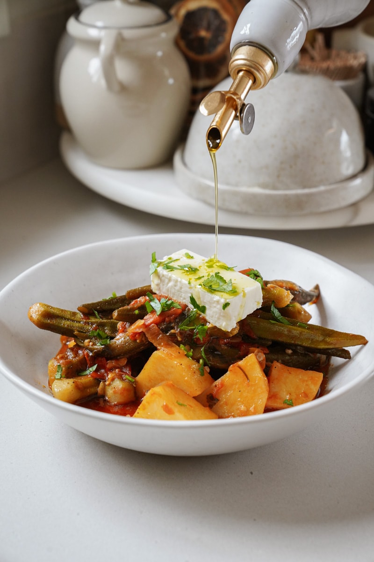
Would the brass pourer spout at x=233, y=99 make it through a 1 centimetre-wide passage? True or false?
false
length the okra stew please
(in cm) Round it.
20 centimetres
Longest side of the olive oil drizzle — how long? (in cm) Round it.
7 centimetres
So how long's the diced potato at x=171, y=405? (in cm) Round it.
4 centimetres
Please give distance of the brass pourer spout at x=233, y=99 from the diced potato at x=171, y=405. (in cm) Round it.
18 centimetres
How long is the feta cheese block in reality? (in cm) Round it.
7 centimetres
